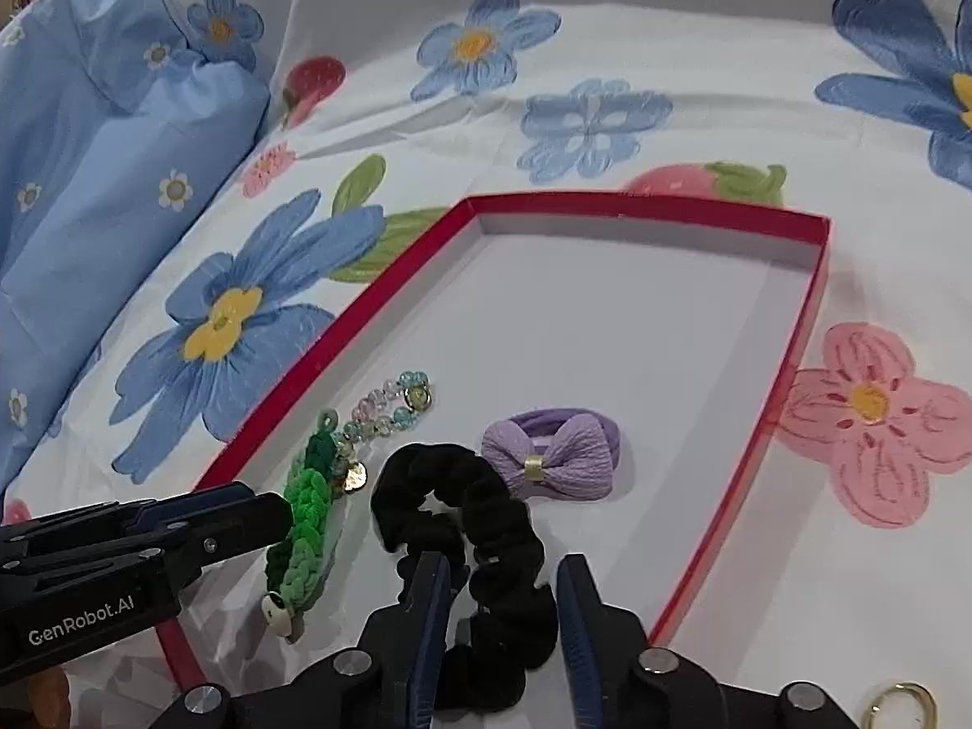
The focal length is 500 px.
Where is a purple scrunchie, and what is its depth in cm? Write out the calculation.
Position in the image: (559, 449)
Edge pixels: (482, 447), (619, 456)
Apparent span = √((619 − 482)² + (456 − 447)²) = 137 px
Actual span ≈ 4.8 cm
Distance from the camera = focal length × actual span / apparent span = 500 × 4.8 / 137 = 17.5 cm
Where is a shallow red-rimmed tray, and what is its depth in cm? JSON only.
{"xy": [669, 317], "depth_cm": 19.6}
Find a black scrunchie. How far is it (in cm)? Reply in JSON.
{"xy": [514, 626], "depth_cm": 13.3}
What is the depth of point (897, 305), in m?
0.15
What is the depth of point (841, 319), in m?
0.16
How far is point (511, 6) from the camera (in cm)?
32.2
